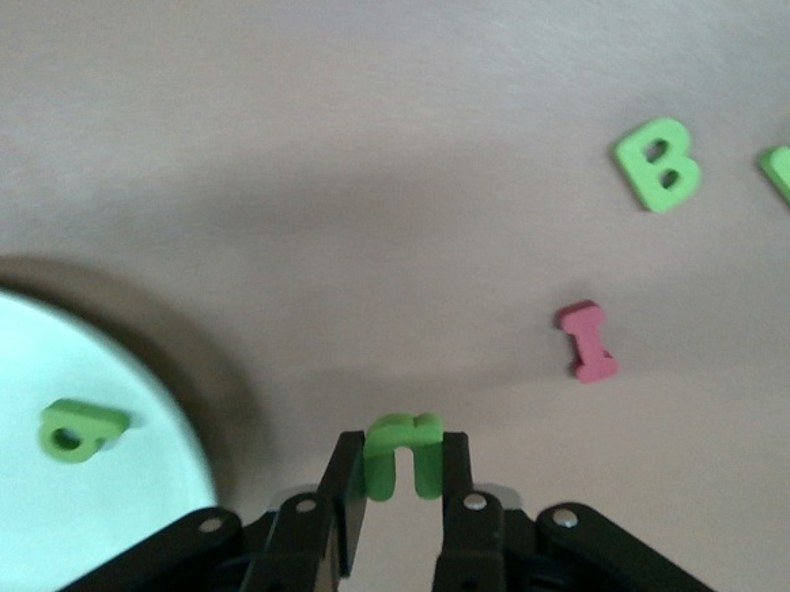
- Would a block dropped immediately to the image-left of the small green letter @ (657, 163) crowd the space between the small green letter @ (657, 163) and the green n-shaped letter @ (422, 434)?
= yes
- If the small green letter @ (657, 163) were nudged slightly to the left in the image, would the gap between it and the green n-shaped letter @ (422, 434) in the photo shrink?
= yes
